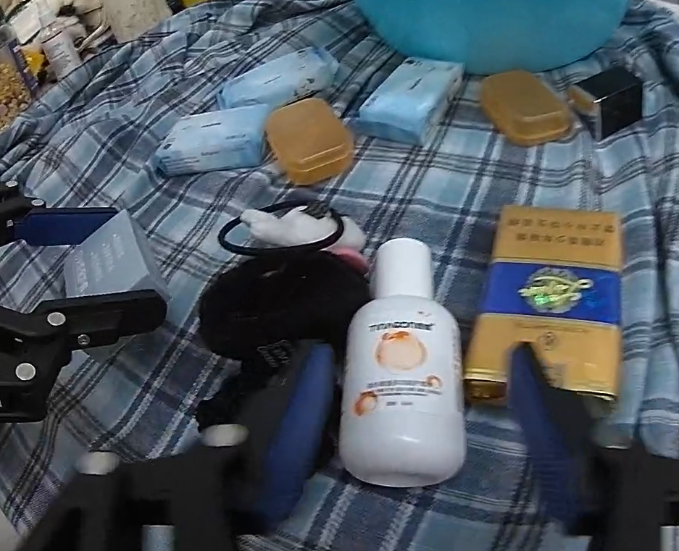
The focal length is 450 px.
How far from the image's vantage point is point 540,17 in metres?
0.212

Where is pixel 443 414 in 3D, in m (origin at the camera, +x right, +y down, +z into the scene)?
(0.029, 0.041, 0.123)

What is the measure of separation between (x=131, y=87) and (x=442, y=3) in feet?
1.076

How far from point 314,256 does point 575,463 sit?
0.393ft

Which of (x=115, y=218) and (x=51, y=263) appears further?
(x=51, y=263)

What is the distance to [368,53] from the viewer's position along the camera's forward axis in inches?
13.22

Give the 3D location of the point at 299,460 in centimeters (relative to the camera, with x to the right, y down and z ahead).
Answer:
(-1.0, 4.1, 9.3)

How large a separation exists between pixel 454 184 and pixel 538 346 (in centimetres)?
11.6

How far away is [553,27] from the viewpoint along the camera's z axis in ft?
0.725

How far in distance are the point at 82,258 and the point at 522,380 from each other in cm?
19.7

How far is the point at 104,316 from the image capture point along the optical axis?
150mm

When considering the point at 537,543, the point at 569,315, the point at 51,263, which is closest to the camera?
the point at 537,543

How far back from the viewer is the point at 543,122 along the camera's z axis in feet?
0.734

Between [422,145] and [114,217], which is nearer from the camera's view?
[114,217]

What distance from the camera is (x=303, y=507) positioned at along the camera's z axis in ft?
0.478

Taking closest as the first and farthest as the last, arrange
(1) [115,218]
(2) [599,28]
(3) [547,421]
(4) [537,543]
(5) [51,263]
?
(3) [547,421] < (4) [537,543] < (1) [115,218] < (2) [599,28] < (5) [51,263]

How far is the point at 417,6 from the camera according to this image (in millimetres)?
232

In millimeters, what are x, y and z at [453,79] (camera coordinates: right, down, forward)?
(71, -127, 262)

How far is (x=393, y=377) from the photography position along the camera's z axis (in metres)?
0.130

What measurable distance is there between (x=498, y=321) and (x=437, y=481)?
61 millimetres

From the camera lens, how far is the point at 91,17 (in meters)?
0.518

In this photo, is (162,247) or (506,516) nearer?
(506,516)

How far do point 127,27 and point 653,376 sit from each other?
652mm
